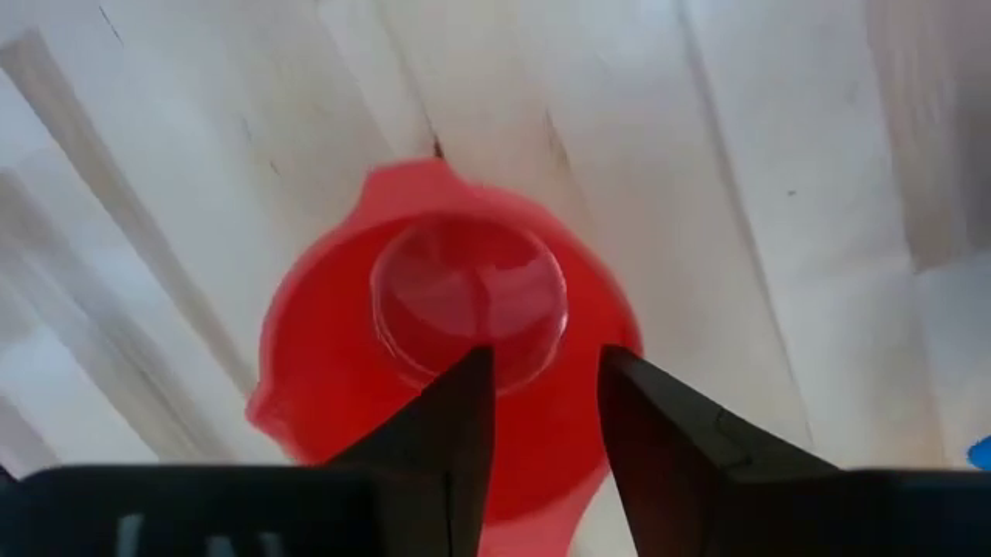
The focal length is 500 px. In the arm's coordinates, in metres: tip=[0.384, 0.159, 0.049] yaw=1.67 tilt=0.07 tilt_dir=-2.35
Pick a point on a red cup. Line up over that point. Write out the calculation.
Red cup: pixel (449, 271)
Where the gripper would land: (545, 305)
Error right in the picture ~ -0.027 m
Error up in the picture ~ 0.010 m
Picture right, in the arm's axes = (cos(yaw), sin(yaw)) = (cos(1.67), sin(1.67)) = (-0.099, 0.995)
Picture up, in the arm's axes = (-sin(yaw), cos(yaw)) = (-0.995, -0.099)
Move = error right * picture right + error up * picture up = -0.027 * (-0.099, 0.995) + 0.010 * (-0.995, -0.099) = (-0.007, -0.028) m
Goal = tip + move = (0.384, 0.159) + (-0.007, -0.028) = (0.377, 0.131) m
Distance to move = sqrt((-0.007)**2 + (-0.028)**2) = 0.029 m
Lined up already (within 0.02 m)? 0.029 >= 0.02, so no
